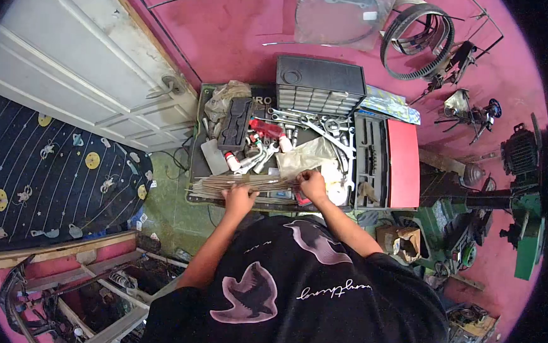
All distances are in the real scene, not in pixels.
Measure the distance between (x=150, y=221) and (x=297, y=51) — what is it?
170.4 centimetres

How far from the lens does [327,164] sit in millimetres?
723

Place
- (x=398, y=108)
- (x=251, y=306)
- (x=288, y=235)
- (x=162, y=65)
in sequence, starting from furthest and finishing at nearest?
(x=398, y=108), (x=162, y=65), (x=288, y=235), (x=251, y=306)

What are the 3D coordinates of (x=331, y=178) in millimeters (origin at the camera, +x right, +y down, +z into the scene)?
(220, 25, 723)

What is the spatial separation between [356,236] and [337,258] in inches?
5.88

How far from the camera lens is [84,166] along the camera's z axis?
90.2 centimetres

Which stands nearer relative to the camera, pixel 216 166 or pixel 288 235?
pixel 288 235

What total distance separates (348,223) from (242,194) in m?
0.320

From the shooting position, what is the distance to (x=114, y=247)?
1.061 meters

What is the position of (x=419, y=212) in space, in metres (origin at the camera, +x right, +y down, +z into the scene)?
(1.024, 0.276, 1.054)

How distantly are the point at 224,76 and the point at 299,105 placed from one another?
35.8 cm

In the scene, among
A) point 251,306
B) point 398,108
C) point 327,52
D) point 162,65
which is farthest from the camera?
point 398,108

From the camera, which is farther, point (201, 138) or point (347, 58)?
point (201, 138)

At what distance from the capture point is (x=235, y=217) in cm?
52.2

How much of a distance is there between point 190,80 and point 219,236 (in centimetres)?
63.9

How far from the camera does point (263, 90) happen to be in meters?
1.037

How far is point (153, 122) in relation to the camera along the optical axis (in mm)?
952

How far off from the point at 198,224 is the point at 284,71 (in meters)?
1.367

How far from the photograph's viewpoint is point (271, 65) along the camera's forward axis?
0.693 m

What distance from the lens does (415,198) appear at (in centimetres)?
69.1

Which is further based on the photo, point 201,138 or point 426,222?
point 426,222

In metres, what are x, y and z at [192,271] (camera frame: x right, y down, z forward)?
(-0.187, 0.235, 0.382)

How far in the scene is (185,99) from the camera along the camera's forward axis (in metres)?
0.767
